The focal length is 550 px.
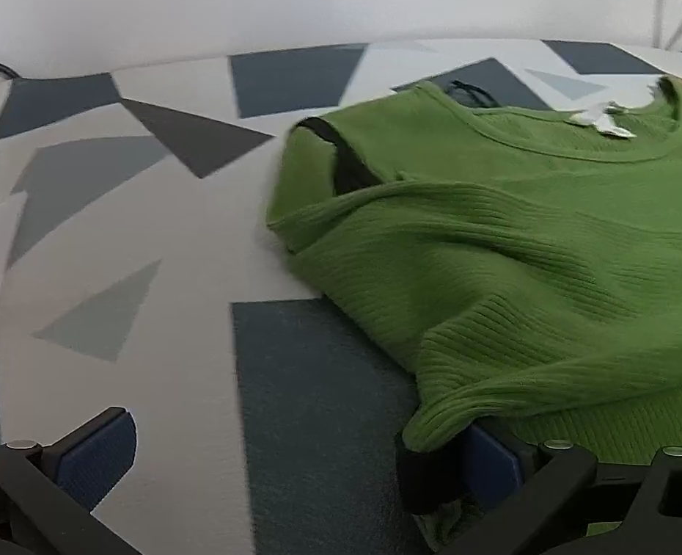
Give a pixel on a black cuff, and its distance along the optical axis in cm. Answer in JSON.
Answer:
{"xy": [425, 481], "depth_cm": 13.2}

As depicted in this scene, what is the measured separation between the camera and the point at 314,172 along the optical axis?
0.241 m

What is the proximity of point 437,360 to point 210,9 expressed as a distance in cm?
35.7

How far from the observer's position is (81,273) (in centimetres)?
22.9

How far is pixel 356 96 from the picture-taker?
347mm

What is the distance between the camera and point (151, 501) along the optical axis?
5.99 inches

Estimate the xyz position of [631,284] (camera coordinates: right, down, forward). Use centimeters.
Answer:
(11.2, 0.2, 18.9)

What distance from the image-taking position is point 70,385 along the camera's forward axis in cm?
18.4

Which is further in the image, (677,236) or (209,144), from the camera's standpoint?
(209,144)

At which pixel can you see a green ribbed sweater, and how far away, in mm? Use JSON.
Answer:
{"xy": [572, 272], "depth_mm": 184}

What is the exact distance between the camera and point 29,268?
0.234 metres

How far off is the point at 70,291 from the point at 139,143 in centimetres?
12.8

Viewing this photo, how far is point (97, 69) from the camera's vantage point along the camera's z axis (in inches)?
15.86

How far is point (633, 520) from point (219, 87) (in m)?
0.365

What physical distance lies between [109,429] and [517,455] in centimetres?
9.2

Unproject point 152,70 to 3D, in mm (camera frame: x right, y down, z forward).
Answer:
(-147, -166, 397)

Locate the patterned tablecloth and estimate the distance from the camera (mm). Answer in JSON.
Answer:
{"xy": [169, 213], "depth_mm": 259}

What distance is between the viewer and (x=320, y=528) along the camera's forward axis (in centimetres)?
14.8

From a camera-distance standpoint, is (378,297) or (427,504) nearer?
(427,504)

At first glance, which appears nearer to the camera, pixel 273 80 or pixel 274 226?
pixel 274 226
